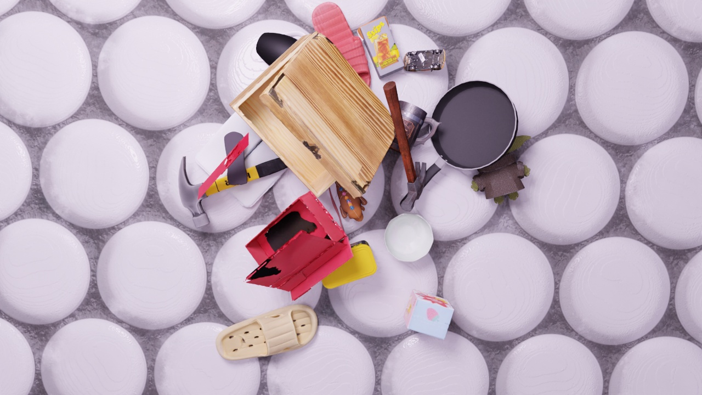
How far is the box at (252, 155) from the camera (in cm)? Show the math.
Edges: (211, 136), (269, 188)
Real span ≈ 18.9 cm
Apparent span = √((269 - 211)² + (188 - 136)²) = 78 px
Focal length ≈ 500 px
Distance = focal length · real span / apparent span = 500 · 18.9 / 78 = 121.2 cm
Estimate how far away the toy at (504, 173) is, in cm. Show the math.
Edges: (473, 190), (530, 137)
Real span ≈ 18.3 cm
Apparent span = √((530 - 473)² + (190 - 137)²) = 78 px
Distance = focal length · real span / apparent span = 500 · 18.3 / 78 = 117.3 cm
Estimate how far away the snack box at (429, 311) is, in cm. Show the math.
Edges: (406, 308), (450, 321)
Real span ≈ 11.0 cm
Apparent span = √((450 - 406)² + (321 - 308)²) = 46 px
Distance = focal length · real span / apparent span = 500 · 11.0 / 46 = 119.6 cm
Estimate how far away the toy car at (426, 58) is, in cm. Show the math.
Edges: (403, 61), (445, 58)
Real span ≈ 9.9 cm
Apparent span = √((445 - 403)² + (61 - 58)²) = 42 px
Distance = focal length · real span / apparent span = 500 · 9.9 / 42 = 117.9 cm
